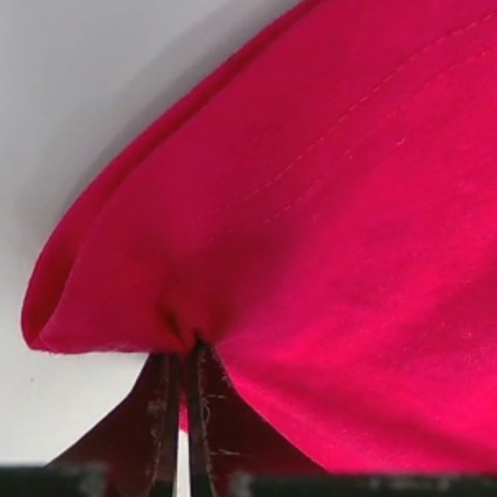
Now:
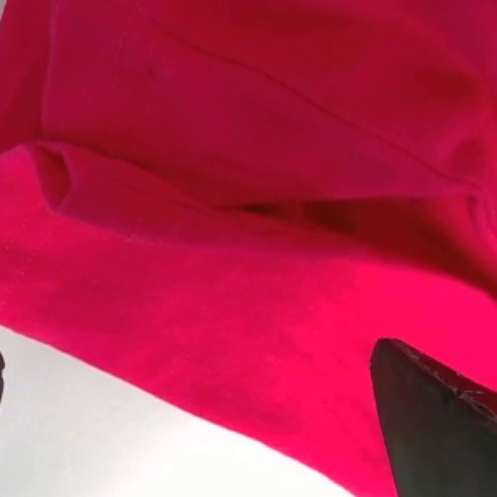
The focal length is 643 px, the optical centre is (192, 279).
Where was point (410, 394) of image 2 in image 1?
on the gripper
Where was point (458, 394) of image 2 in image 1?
on the gripper
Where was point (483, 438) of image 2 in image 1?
on the gripper
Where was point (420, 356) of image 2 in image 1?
on the gripper
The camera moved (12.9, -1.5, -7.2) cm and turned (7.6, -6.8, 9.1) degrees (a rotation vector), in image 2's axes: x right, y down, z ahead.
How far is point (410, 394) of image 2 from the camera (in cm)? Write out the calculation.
In image 1: it moves with the camera, so can't triangulate
Depth ~ 12.5 cm
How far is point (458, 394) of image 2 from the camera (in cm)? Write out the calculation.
In image 1: it moves with the camera, so can't triangulate
Depth ~ 10.6 cm
